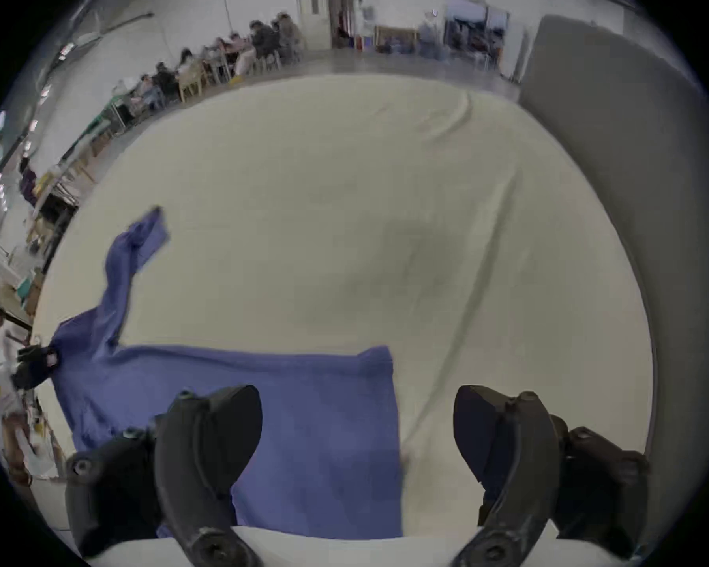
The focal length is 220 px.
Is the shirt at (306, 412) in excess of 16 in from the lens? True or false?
False.

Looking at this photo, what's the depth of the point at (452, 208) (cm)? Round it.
27 cm.

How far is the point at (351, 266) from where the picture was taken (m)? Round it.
0.24 m.

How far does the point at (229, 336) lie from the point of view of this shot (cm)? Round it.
21 cm.

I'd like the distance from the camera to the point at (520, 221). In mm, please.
263 mm.

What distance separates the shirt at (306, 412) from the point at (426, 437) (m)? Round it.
0.11 m.

